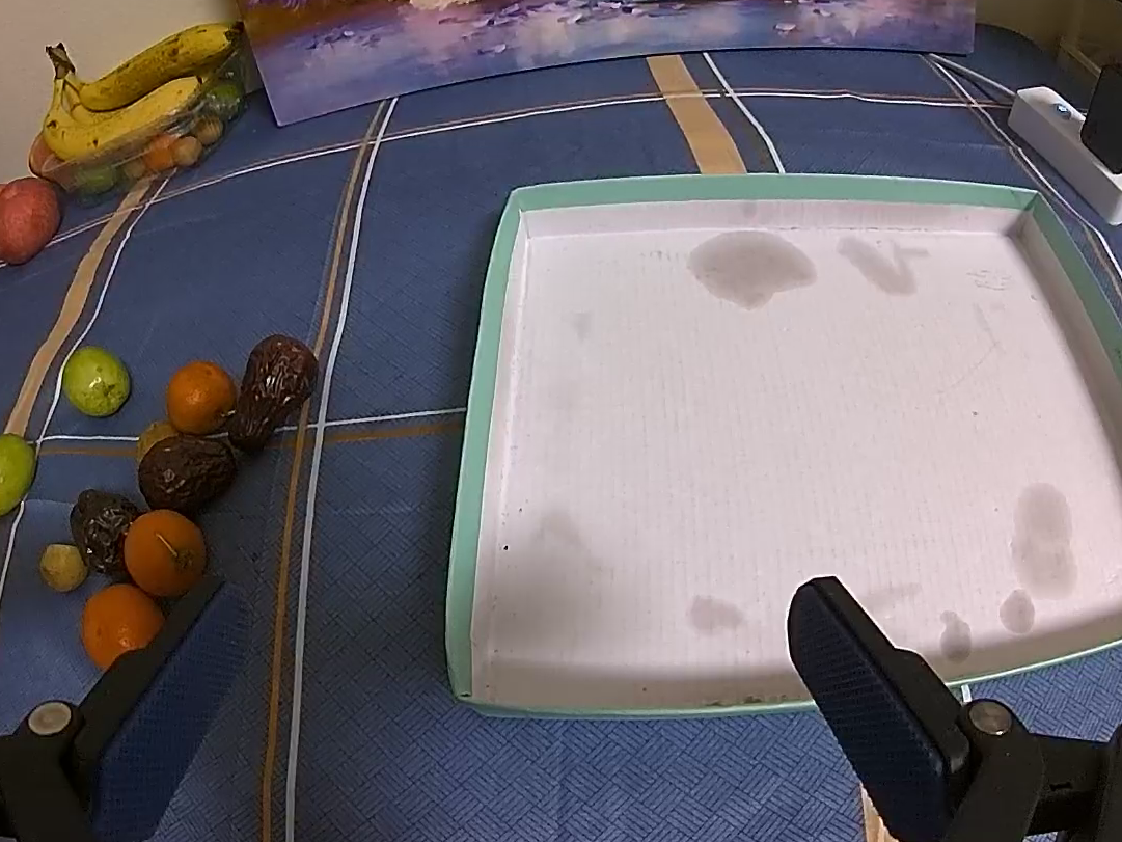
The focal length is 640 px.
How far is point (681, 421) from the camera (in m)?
0.241
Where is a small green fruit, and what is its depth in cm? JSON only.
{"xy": [1, 470], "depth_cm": 26.7}
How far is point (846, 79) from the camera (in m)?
0.368
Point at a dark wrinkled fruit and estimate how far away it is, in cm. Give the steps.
Location: (278, 381)
Edges: (253, 452), (293, 338)
Apparent span = sqrt((293 - 253)^2 + (452 - 338)^2) = 121 px
Actual span ≈ 5.4 cm
Distance = focal length * actual span / apparent span = 640 * 5.4 / 121 = 28.6 cm
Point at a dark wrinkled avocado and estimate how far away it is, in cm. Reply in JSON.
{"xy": [100, 517], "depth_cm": 23.2}
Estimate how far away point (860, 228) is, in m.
0.283
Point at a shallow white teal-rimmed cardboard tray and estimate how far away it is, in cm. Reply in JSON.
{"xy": [734, 390], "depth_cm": 24.4}
